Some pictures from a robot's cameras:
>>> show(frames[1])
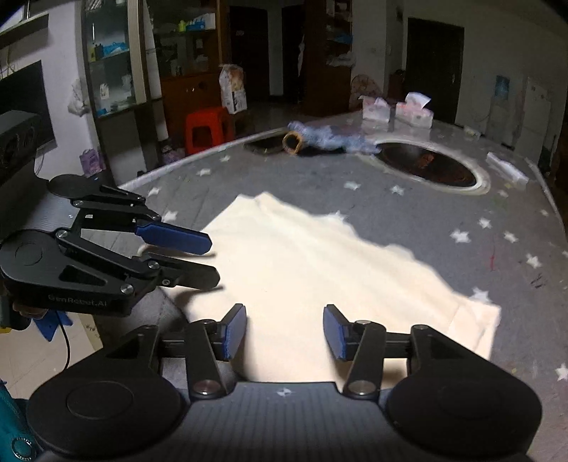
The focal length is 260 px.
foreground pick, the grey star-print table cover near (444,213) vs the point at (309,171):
the grey star-print table cover near (444,213)
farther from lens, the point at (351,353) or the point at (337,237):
the point at (337,237)
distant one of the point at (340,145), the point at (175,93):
the point at (175,93)
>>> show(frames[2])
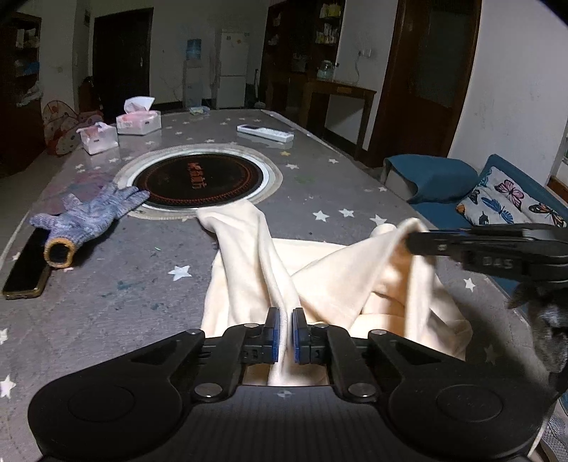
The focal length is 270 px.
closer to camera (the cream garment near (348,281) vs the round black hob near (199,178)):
the cream garment
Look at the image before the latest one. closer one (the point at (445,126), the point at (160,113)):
the point at (445,126)
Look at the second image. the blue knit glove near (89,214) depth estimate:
0.284 m
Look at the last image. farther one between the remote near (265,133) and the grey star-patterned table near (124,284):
the remote
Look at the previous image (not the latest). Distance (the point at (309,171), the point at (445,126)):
0.757 m
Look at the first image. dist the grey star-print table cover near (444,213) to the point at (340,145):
0.232 m
